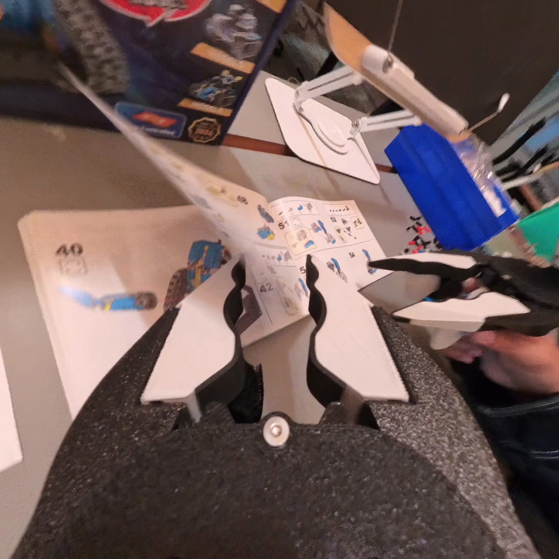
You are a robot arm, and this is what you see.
Given pixel x=124, y=70 and pixel x=335, y=241, return the one closer to the camera.
Answer: pixel x=124, y=70
Does pixel x=184, y=181 or pixel x=477, y=418 sit farther from the camera?
Answer: pixel x=477, y=418
Check if pixel x=272, y=58 is closer to camera than pixel x=420, y=25.
Answer: no
Is pixel x=346, y=44 nearer than 11 cm to the camera or not?
Answer: no
